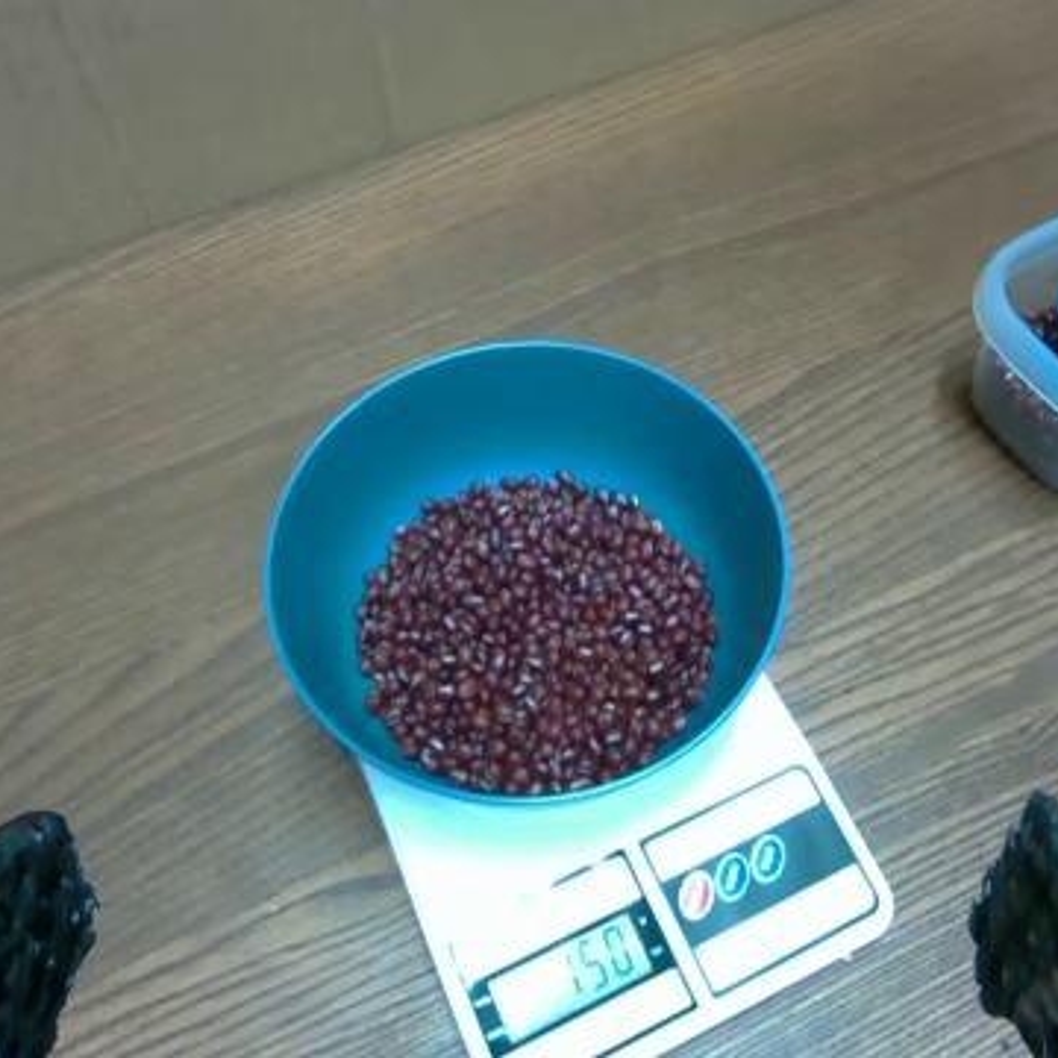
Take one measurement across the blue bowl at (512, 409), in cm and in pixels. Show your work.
Physical size ≈ 16.8 cm
Edges: (265, 573), (789, 573)
Size in pixels = 789 − 265 = 524 px
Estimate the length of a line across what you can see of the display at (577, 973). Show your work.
Physical size ≈ 5.1 cm
Edges: (501, 1012), (640, 942)
Size in pixels = √((640 − 501)² + (1012 − 942)²) = 156 px
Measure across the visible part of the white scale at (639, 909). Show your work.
Physical size ≈ 15.6 cm
Edges: (423, 931), (856, 833)
Size in pixels = √((856 − 423)² + (931 − 833)²) = 444 px
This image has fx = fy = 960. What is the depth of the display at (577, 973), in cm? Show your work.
Depth = focal length × physical size ÷ size in pixels = 960 × 5.1 ÷ 156 = 31.4 cm
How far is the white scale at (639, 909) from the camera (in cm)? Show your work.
Depth = focal length × physical size ÷ size in pixels = 960 × 15.6 ÷ 444 = 33.7 cm
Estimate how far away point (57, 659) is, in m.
0.404
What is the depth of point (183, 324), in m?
0.503
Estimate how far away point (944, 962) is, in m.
0.334
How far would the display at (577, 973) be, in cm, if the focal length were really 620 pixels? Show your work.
Depth = focal length × physical size ÷ size in pixels = 620 × 5.1 ÷ 156 = 20.3 cm
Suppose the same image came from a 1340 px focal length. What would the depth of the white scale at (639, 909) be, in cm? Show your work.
Depth = focal length × physical size ÷ size in pixels = 1340 × 15.6 ÷ 444 = 47.1 cm
